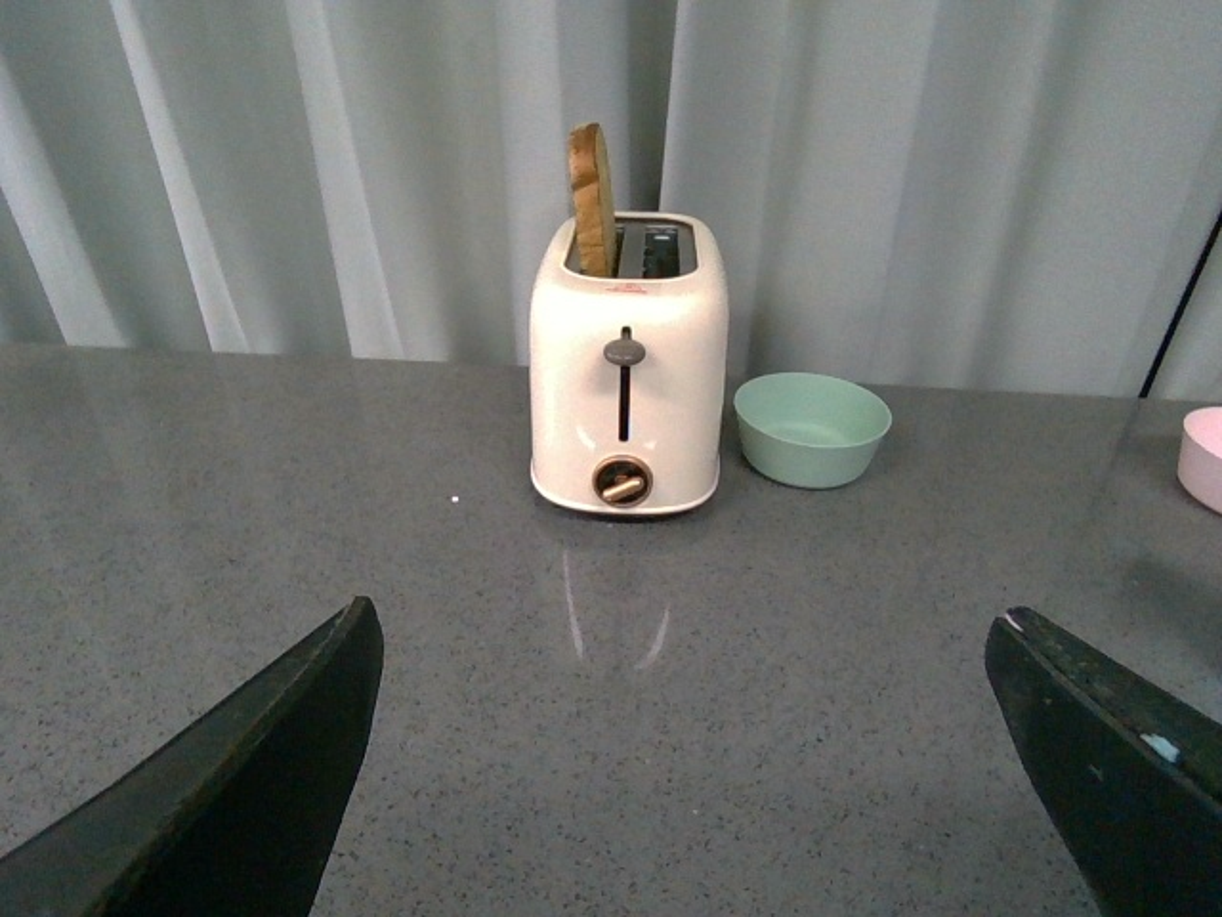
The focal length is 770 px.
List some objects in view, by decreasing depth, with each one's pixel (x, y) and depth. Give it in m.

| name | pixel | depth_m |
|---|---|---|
| green bowl | [797, 428] | 0.651 |
| pink cup | [1200, 461] | 0.565 |
| bread slice | [589, 169] | 0.490 |
| cream toaster | [627, 369] | 0.459 |

